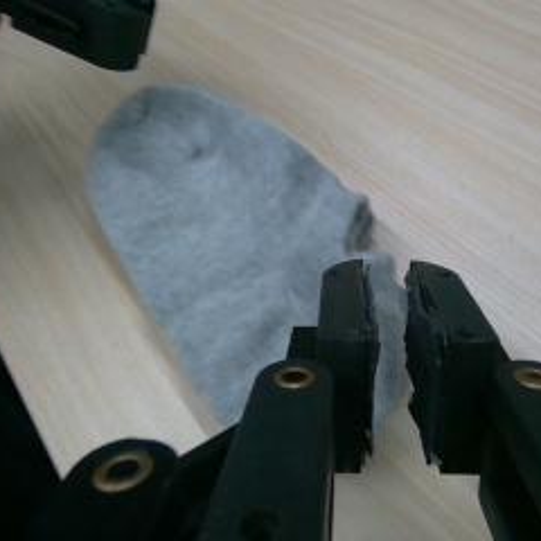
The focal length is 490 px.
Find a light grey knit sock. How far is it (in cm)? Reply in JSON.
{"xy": [231, 219], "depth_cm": 18.9}
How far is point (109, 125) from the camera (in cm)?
22.8
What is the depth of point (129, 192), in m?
0.205
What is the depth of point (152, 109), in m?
0.224
